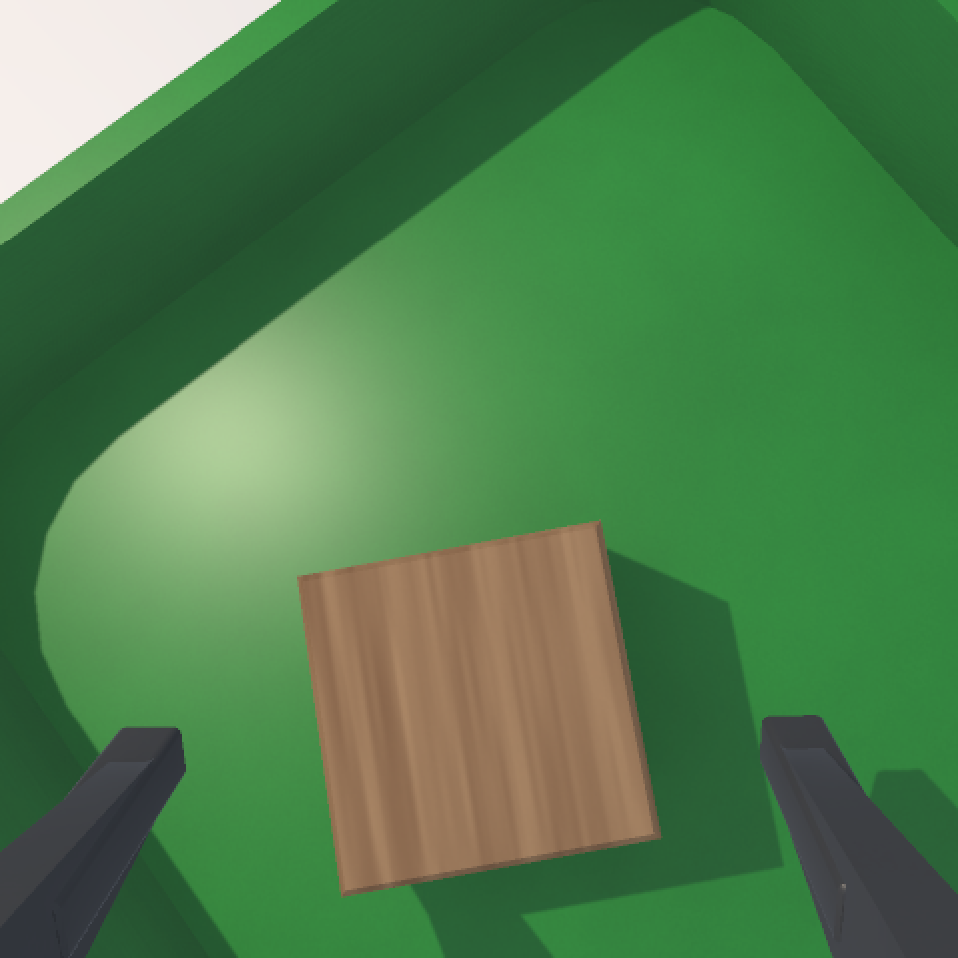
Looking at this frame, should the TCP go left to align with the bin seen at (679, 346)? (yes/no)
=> No.
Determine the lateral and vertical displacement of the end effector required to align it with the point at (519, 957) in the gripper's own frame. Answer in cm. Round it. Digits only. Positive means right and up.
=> +1, -7
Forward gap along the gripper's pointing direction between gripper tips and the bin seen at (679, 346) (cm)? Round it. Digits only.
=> 8
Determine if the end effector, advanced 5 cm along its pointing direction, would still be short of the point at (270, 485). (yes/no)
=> Yes.
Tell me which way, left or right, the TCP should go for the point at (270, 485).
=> left
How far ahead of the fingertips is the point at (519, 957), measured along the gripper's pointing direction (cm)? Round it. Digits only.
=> 3
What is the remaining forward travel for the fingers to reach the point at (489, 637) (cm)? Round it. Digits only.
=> 1
